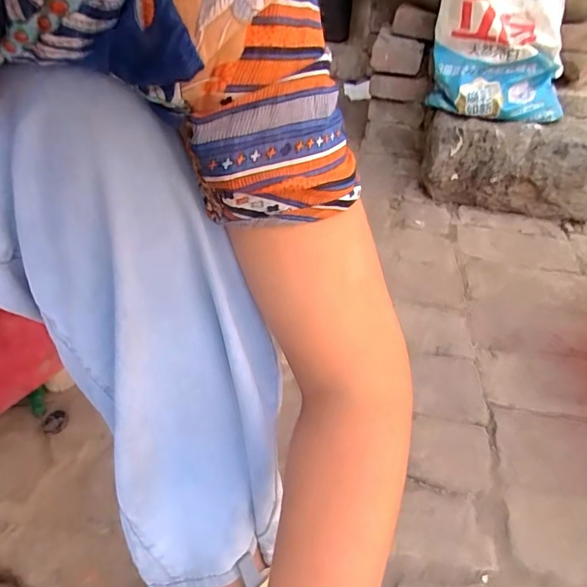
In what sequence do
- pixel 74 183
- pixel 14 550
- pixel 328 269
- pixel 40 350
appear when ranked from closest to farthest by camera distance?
1. pixel 74 183
2. pixel 328 269
3. pixel 14 550
4. pixel 40 350

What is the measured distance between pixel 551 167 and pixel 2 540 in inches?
45.05

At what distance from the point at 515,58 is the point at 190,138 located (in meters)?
0.98

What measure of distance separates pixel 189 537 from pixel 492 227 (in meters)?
0.95

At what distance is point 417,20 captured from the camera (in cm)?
116.5

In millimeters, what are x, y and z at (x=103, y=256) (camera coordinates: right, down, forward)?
(-90, -17, 229)

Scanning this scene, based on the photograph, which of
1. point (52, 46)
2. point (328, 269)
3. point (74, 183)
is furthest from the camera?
point (328, 269)

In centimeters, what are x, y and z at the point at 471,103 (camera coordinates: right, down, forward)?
(36.9, -39.2, 104.1)

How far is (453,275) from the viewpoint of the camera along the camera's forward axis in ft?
3.16

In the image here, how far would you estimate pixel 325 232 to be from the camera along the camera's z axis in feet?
0.85

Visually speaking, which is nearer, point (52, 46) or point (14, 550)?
point (52, 46)

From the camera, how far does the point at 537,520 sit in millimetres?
577

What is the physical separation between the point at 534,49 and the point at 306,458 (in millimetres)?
1002

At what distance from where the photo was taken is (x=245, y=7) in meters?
0.19

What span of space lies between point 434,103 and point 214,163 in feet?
3.40

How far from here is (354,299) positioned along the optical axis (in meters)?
0.27

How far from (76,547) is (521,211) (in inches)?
42.07

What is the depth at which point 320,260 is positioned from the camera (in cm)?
26.0

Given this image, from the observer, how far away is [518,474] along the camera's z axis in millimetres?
624

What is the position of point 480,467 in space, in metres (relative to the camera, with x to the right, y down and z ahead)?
(0.242, 0.225, 0.627)

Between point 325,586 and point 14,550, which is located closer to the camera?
point 325,586

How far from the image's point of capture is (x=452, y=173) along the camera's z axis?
3.552ft
